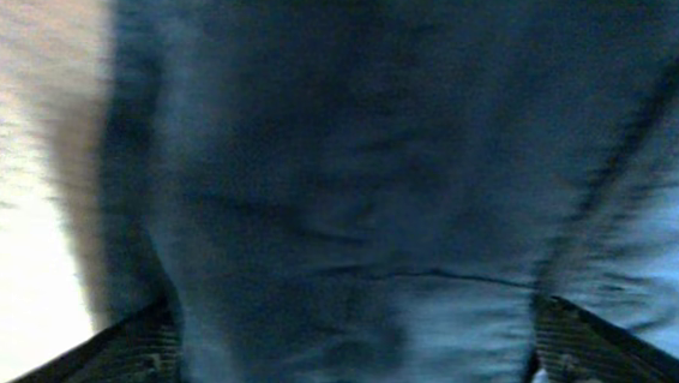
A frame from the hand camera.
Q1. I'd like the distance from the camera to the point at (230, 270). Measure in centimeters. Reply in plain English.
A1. Estimated at 9.4 cm.

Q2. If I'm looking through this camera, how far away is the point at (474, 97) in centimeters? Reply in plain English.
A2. Depth: 9.1 cm.

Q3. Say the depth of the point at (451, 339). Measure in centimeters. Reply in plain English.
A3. Estimated at 11.4 cm.

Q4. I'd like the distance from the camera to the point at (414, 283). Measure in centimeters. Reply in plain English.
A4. Looks like 10.6 cm.

